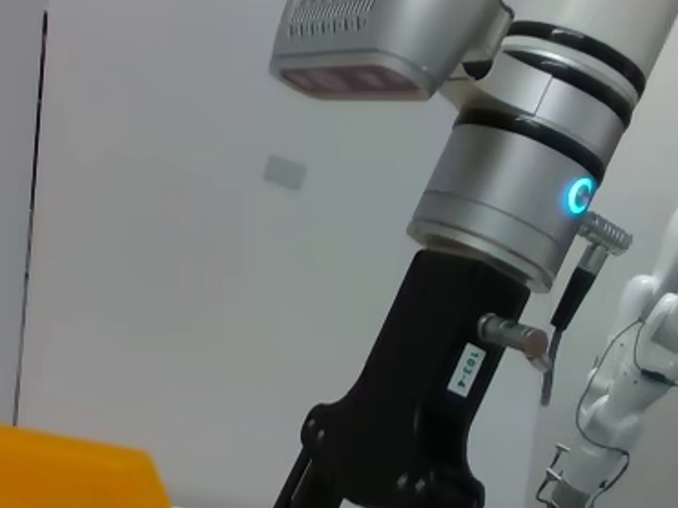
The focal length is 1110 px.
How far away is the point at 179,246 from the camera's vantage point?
2.729 ft

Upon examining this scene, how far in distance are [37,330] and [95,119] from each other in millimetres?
171

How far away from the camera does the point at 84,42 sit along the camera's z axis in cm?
83.3

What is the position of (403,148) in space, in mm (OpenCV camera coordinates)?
(46, -75, 801)

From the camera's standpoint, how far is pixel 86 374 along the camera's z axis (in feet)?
2.78

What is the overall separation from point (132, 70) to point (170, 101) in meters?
0.04

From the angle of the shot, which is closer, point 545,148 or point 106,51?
point 545,148

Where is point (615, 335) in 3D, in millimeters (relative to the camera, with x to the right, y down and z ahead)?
(487, 147, 2005)

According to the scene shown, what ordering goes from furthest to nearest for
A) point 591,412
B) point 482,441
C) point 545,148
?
point 591,412, point 482,441, point 545,148

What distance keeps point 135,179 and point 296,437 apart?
230mm

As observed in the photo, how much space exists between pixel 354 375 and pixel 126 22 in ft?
1.02

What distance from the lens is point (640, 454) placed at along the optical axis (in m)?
2.42

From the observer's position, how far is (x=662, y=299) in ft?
6.16

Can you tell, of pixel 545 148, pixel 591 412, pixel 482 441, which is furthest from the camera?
pixel 591 412

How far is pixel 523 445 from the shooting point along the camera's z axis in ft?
2.64

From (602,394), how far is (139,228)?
4.301 feet

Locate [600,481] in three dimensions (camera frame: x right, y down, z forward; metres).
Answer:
(0.443, 0.389, 1.910)

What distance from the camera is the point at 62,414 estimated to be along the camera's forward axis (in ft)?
2.80

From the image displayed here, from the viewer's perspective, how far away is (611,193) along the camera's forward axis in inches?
96.00

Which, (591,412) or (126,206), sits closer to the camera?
(126,206)

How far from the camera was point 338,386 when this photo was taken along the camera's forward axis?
0.82 m

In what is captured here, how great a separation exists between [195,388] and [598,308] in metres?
1.75

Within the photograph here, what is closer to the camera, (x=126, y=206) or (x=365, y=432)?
(x=365, y=432)
